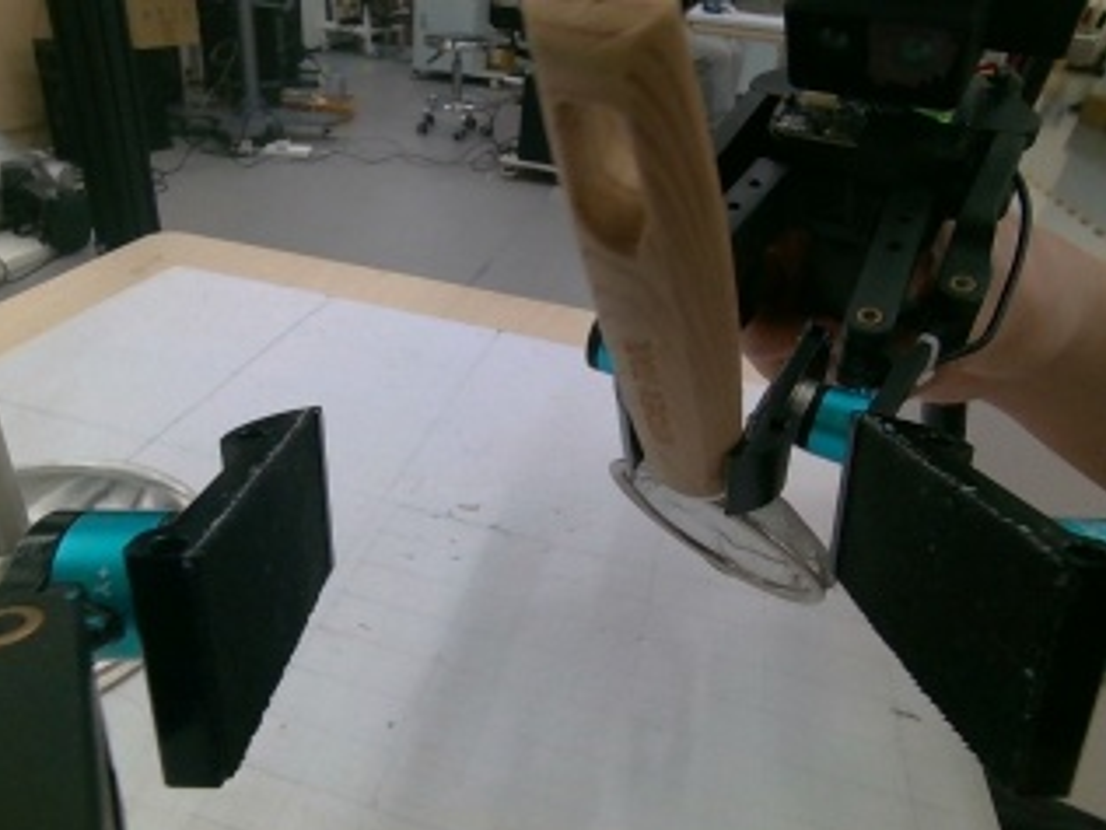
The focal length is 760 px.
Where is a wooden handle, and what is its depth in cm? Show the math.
Location: (652, 271)
Opposite edges: (587, 256), (727, 225)
Apparent size = sqrt((727 - 587)^2 + (256 - 225)^2) = 143 px
Physical size: about 1.9 cm
Depth = focal length * physical size / apparent size = 760 * 1.9 / 143 = 10.1 cm
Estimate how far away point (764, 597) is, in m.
0.324
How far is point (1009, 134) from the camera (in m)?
0.187
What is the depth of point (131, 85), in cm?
118.4
